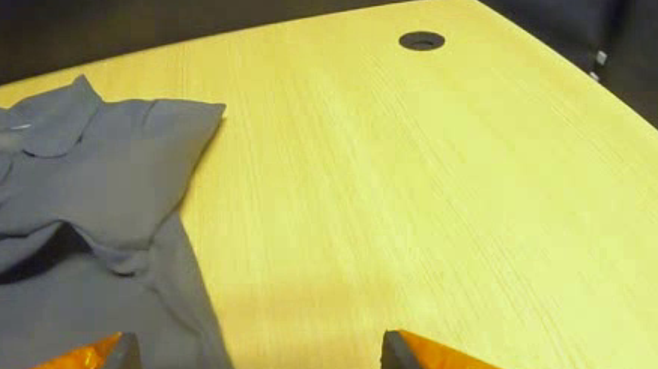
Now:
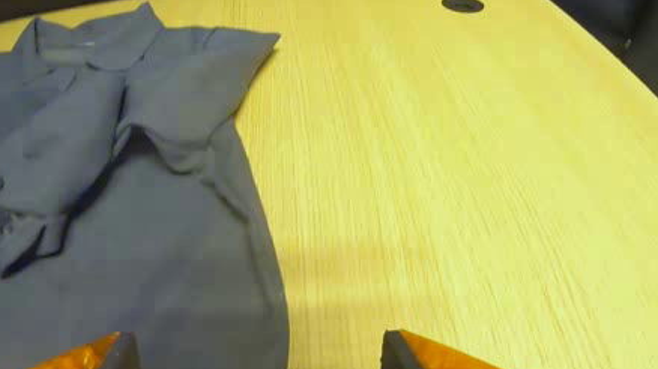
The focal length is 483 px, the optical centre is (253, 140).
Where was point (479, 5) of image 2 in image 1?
[440, 39]
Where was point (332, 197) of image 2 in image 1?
[300, 294]
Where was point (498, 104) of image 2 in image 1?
[478, 154]
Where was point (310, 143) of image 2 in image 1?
[269, 227]
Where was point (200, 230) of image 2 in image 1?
[152, 345]
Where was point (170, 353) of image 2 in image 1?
out of view
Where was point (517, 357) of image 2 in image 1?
out of view
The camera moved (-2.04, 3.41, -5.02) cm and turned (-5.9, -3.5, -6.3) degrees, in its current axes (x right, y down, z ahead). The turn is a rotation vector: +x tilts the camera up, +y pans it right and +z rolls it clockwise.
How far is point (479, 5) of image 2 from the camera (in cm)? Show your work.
In image 1: (440, 39)
Lens distortion: too large to triangulate
Estimated depth ≈ 55.8 cm
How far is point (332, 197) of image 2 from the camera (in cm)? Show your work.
In image 1: (300, 294)
Lens distortion: too large to triangulate
Estimated depth ≈ 33.5 cm
